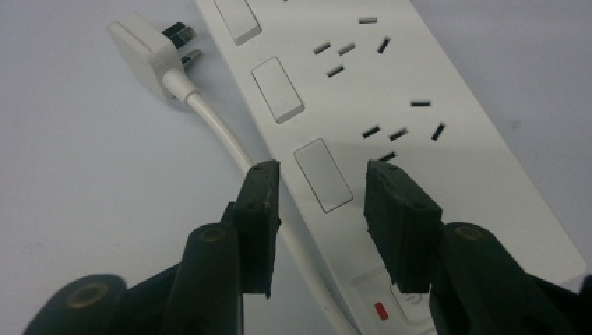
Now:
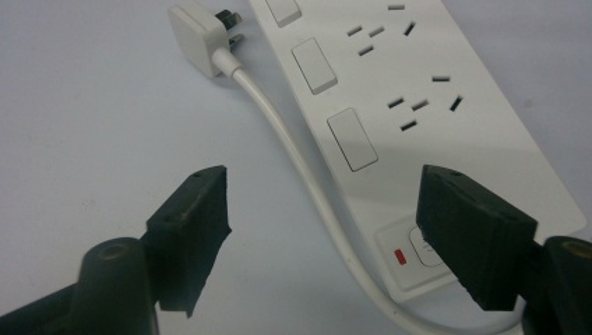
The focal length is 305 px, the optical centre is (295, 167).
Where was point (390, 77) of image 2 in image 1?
[363, 102]
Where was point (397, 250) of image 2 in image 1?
[377, 303]
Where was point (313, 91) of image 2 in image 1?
[277, 120]
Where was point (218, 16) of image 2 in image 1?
[166, 32]
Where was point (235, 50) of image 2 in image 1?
[191, 69]
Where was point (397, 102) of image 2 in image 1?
[372, 131]
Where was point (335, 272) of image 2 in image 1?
[312, 319]
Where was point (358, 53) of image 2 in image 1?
[326, 74]
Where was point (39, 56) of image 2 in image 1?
out of view
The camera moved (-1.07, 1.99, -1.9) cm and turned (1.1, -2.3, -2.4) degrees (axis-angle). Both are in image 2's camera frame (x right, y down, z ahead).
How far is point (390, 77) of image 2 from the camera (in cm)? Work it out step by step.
Match in image 1: (363, 102)
Lens distortion: small
Corrected for the turn = (363, 102) rotated by (-1.1, 2.3, 2.4) degrees = (378, 111)
Disparity in y = 111 - 77 = 34 px
Pixels from centre = 111 - 167 = -56 px
Depth = (focal length * move down - pixels from centre * move ahead) / disparity = (305 * 1.99 - (-56) * (-1.9)) / 34 = (606.95 - 106.4) / 34 = 500.55 / 34 = 14.7 cm
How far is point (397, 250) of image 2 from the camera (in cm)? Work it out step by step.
Match in image 1: (377, 303)
Lens distortion: small
Corrected for the turn = (377, 303) rotated by (-1.1, 2.3, 2.4) degrees = (385, 315)
Disparity in y = 315 - 250 = 65 px
Pixels from centre = 315 - 167 = 148 px
Depth = (focal length * move down - pixels from centre * move ahead) / disparity = (305 * 1.99 - 148 * (-1.9)) / 65 = (606.95 - (-281.2)) / 65 = 888.15 / 65 = 13.7 cm
